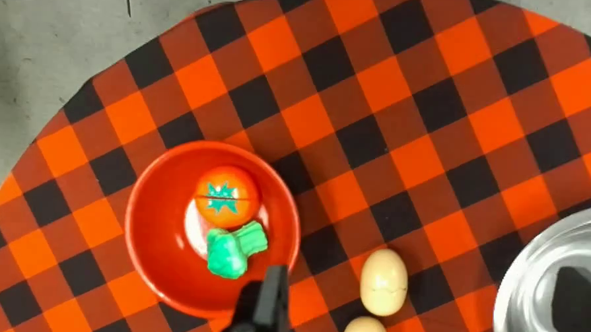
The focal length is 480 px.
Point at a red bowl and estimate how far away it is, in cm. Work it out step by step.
Pixel: (164, 233)
Edge pixels: (140, 275), (277, 174)
Span in the image = √((277 - 140)² + (275 - 174)²) = 170 px
Physical span ≈ 16.2 cm
Depth = focal length × physical span / span in the image = 480 × 16.2 / 170 = 45.7 cm
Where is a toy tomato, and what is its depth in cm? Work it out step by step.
Pixel: (226, 189)
Edge pixels: (216, 167), (237, 226)
Span in the image = √((237 - 216)² + (226 - 167)²) = 63 px
Physical span ≈ 5.7 cm
Depth = focal length × physical span / span in the image = 480 × 5.7 / 63 = 43.4 cm
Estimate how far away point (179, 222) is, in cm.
48.5
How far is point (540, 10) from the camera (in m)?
1.10
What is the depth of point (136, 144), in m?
0.48
